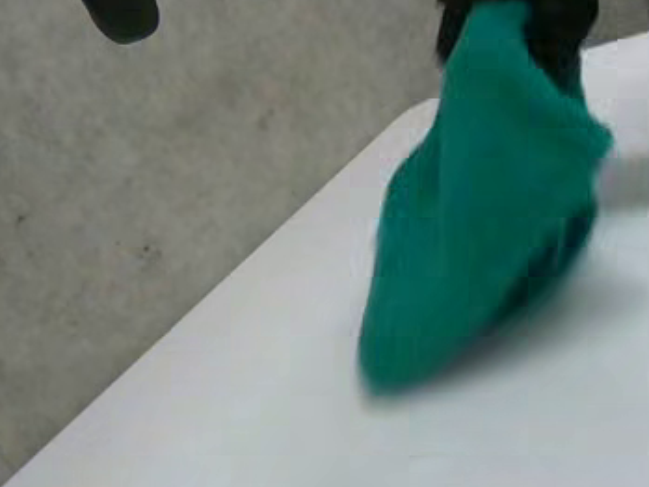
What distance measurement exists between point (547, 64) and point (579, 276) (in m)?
0.131

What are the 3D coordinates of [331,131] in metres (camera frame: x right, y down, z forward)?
(0.011, -0.140, 0.908)

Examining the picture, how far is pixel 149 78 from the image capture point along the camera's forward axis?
75.4 cm

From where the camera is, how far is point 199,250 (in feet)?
2.552

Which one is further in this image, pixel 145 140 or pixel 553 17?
pixel 145 140

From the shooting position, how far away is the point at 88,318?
2.300 ft

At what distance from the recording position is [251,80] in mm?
835

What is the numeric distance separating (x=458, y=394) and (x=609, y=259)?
0.126 metres

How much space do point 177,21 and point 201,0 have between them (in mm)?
41

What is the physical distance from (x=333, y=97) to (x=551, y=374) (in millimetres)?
606

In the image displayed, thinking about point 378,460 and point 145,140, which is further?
point 145,140

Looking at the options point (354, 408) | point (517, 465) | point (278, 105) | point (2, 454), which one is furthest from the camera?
point (278, 105)

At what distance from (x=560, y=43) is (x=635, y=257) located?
5.30 inches

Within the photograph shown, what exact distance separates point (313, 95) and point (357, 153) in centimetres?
9.6

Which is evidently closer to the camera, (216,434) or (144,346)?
(216,434)

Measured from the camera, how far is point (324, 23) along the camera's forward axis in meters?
0.911

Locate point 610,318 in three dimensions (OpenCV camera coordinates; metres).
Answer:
(0.155, 0.041, 0.382)

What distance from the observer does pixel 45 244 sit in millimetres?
681

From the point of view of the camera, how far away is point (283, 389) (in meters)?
0.511

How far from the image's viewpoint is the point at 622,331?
1.212 feet

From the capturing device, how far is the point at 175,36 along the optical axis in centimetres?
77.6

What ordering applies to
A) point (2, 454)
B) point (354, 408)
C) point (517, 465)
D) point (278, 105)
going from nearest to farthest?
1. point (517, 465)
2. point (354, 408)
3. point (2, 454)
4. point (278, 105)

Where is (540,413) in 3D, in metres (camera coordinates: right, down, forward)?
(0.106, 0.083, 0.354)
